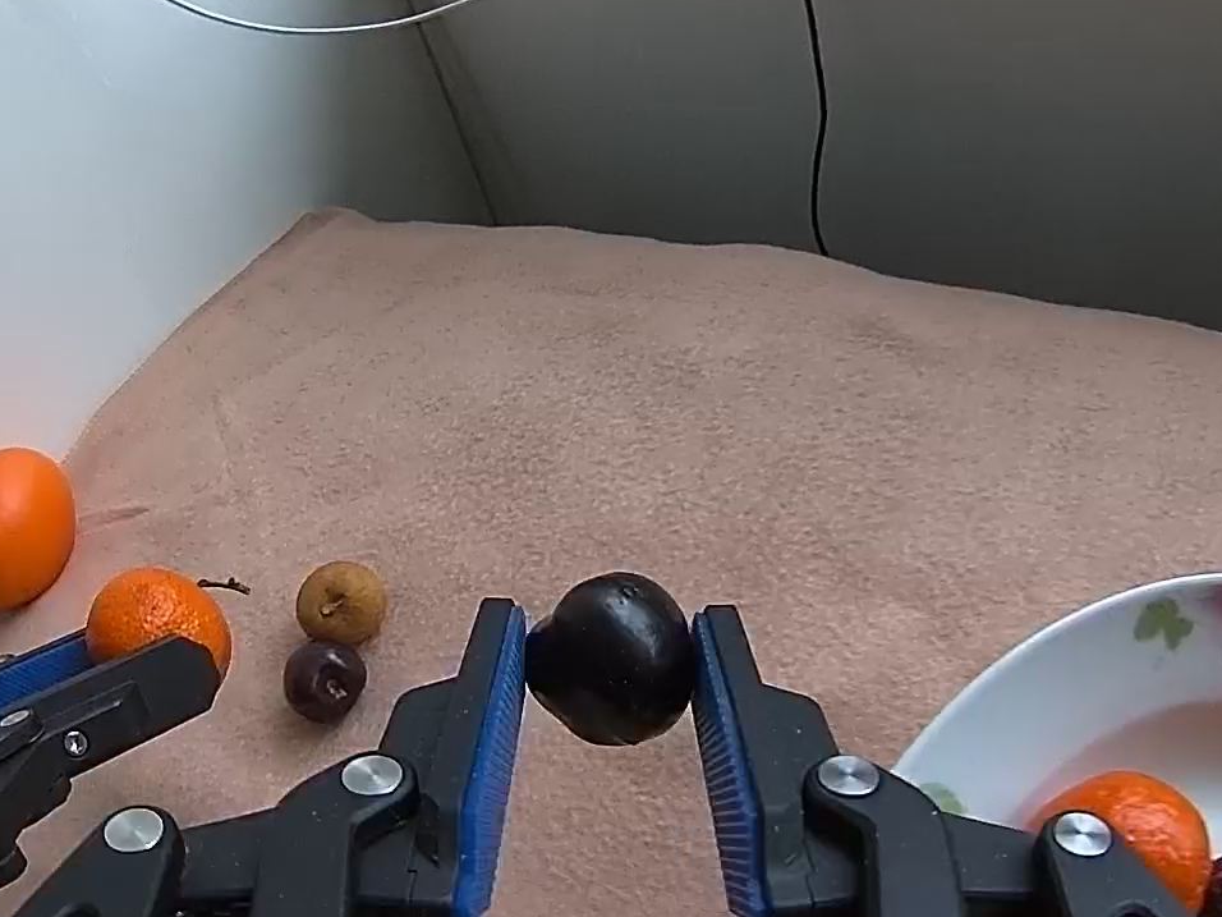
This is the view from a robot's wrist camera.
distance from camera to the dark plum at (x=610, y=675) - 109 mm
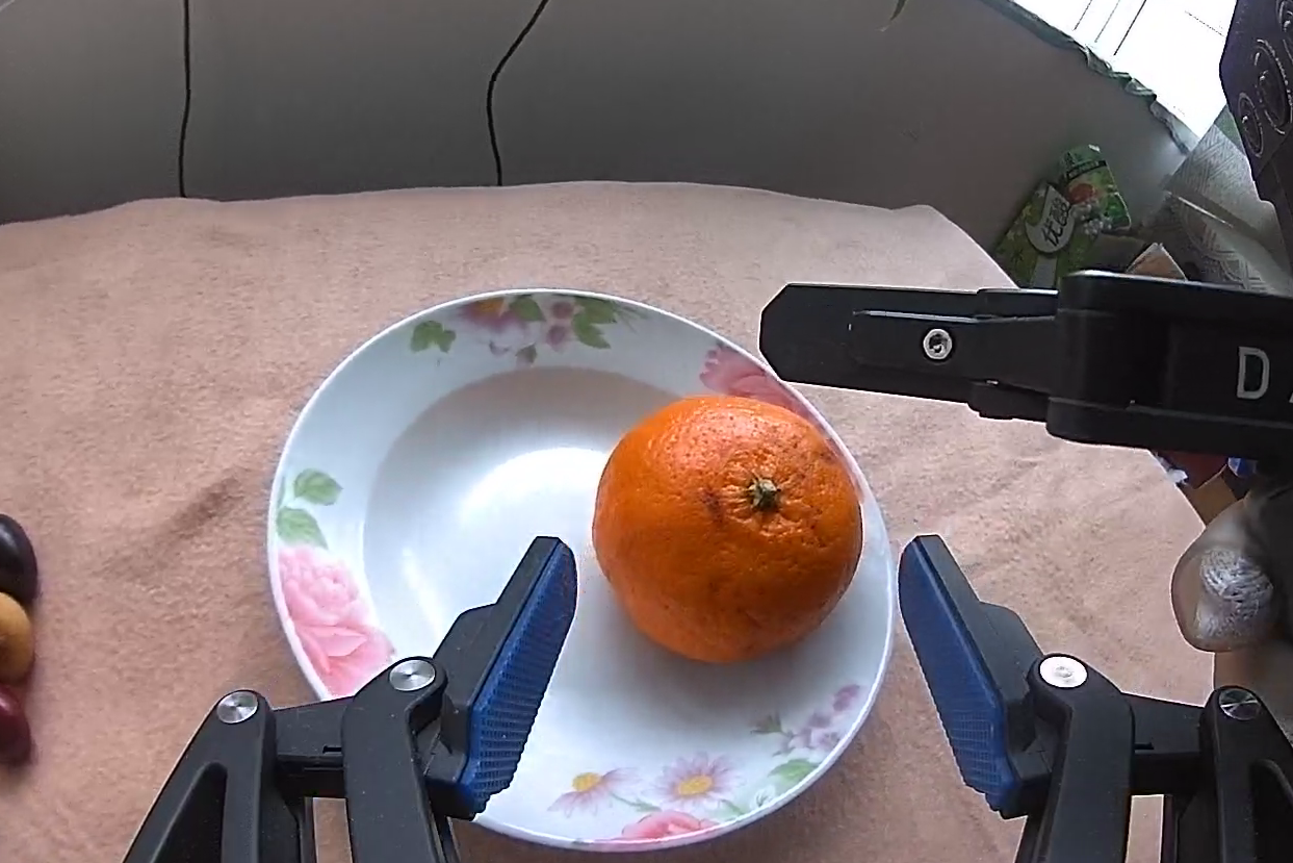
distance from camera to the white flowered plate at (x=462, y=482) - 183 mm
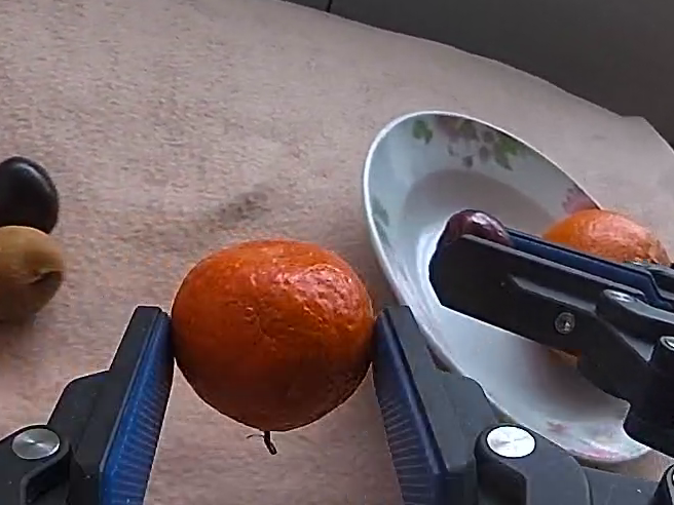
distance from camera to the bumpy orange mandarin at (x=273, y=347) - 105 mm
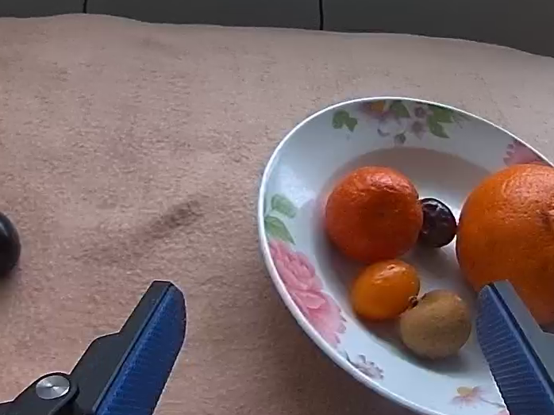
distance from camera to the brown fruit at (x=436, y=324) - 172 mm
